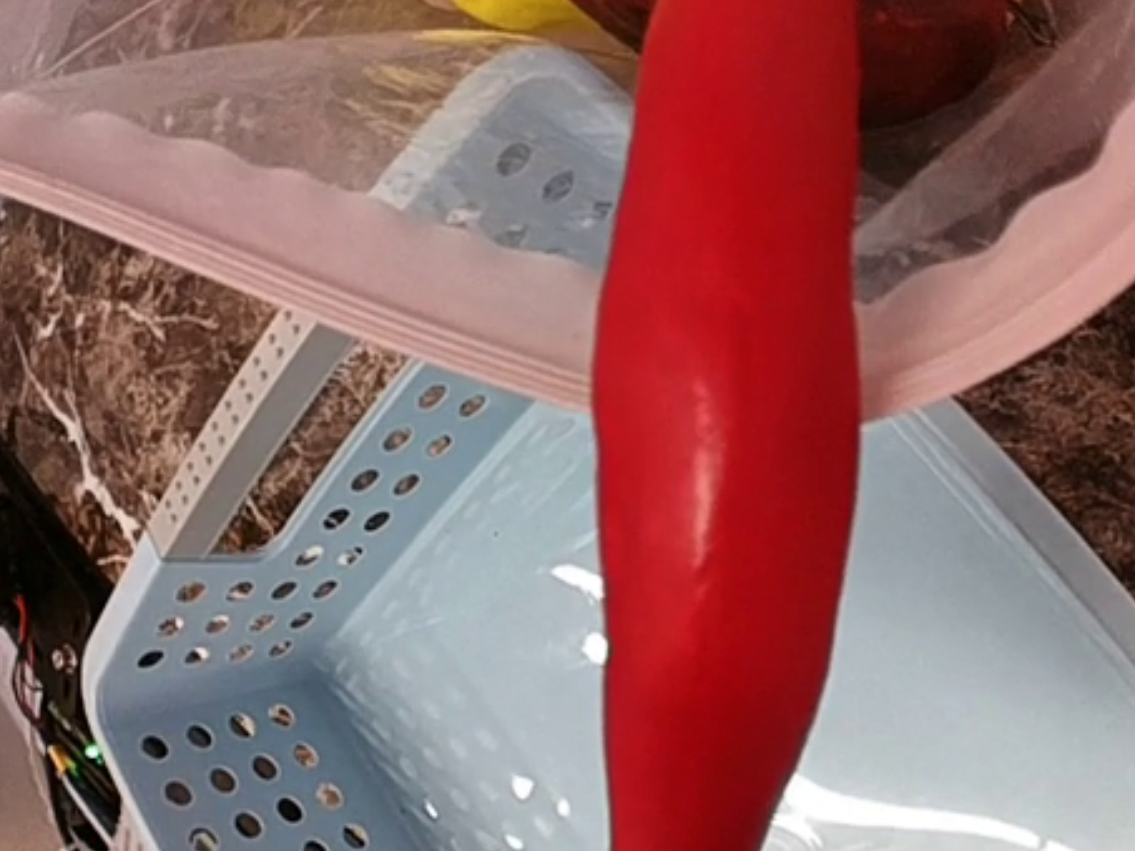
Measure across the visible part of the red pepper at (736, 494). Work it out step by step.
Real size ≈ 1.9 cm
Edge pixels: (599, 492), (856, 496)
Size in pixels = sqrt((856 - 599)^2 + (496 - 492)^2) = 257 px
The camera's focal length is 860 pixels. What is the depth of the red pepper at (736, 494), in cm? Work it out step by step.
Depth = focal length * real size / size in pixels = 860 * 1.9 / 257 = 6.4 cm
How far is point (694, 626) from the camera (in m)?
0.062
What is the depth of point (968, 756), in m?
0.183
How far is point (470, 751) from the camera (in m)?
0.237
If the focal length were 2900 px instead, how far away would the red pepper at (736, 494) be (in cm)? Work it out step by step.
Depth = focal length * real size / size in pixels = 2900 * 1.9 / 257 = 21.4 cm
